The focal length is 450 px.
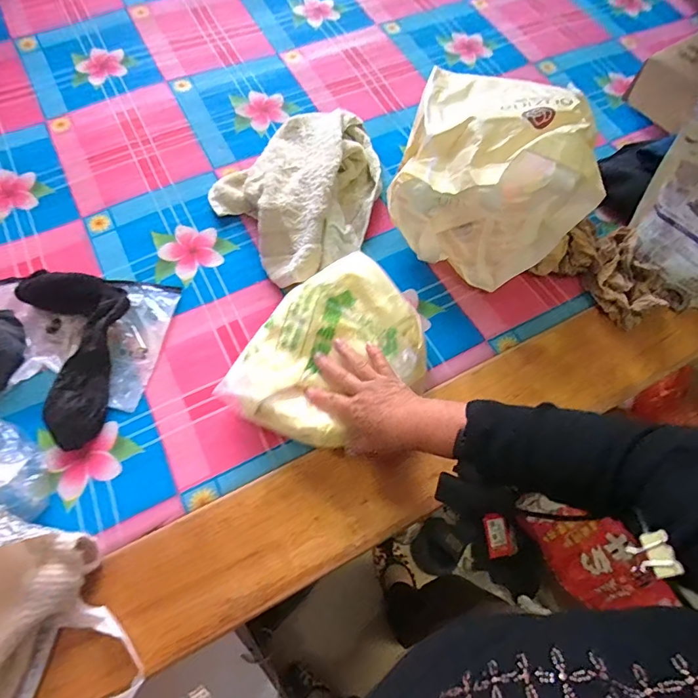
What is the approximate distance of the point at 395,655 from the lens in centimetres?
110.3

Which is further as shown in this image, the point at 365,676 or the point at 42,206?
the point at 365,676

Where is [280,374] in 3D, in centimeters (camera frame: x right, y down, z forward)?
(-8.4, 3.1, 55.6)

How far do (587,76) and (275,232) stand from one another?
774 millimetres

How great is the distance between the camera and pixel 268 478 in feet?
1.807

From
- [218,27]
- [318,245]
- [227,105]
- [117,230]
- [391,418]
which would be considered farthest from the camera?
[218,27]

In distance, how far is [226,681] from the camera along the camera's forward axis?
39.85 inches

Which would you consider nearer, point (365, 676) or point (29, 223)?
point (29, 223)

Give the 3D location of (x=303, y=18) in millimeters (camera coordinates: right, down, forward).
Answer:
(-97, -706, 969)

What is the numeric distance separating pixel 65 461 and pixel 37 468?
0.033m

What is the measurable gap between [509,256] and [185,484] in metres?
0.555

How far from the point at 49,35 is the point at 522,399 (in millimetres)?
1124

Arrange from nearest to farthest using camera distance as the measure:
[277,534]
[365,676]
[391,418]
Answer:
[391,418] → [277,534] → [365,676]

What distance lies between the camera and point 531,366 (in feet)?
2.112

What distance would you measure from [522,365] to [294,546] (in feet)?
1.281

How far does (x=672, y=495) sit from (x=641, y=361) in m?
0.394

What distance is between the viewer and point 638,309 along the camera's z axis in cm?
66.3

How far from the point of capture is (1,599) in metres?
0.458

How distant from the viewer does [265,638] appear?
1059mm

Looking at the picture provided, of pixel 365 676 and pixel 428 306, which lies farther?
pixel 365 676

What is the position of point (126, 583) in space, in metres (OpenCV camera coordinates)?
(-0.245, 0.258, 0.499)

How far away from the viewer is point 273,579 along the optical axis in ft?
1.666

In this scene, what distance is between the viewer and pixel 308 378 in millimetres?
565
